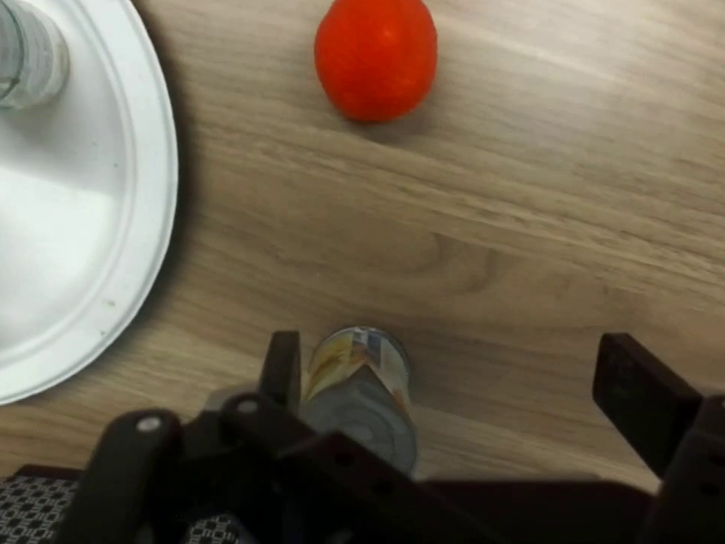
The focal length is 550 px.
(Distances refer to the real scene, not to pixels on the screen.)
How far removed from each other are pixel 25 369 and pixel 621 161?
0.260 m

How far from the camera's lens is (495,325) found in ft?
0.795

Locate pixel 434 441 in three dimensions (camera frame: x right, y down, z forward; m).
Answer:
(0.033, 0.078, 0.256)

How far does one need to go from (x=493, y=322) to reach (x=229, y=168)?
0.426 feet

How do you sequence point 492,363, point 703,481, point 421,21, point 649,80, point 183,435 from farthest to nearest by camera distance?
1. point 492,363
2. point 649,80
3. point 421,21
4. point 183,435
5. point 703,481

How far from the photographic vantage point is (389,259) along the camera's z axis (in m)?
0.236

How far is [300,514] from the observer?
0.095 metres

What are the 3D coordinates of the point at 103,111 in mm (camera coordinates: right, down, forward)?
(-103, -64, 219)

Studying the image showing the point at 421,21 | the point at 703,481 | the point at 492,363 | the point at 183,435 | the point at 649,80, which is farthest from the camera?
the point at 492,363

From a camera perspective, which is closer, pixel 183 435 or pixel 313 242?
pixel 183 435

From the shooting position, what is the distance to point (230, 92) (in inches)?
8.67

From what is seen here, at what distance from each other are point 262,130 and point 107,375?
132mm

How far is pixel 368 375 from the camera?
19.0 cm

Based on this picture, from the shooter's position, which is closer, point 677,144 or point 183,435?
point 183,435

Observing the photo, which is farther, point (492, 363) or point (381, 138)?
point (492, 363)

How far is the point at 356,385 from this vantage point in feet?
0.600

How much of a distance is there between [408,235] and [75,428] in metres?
0.179

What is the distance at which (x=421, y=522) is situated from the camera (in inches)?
2.98

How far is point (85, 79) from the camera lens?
21.6 cm

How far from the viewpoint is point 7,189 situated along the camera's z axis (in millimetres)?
228

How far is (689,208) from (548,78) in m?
0.079

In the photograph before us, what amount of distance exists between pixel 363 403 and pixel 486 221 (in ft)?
0.316

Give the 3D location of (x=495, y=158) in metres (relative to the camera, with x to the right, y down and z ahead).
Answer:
(0.054, -0.046, 0.226)
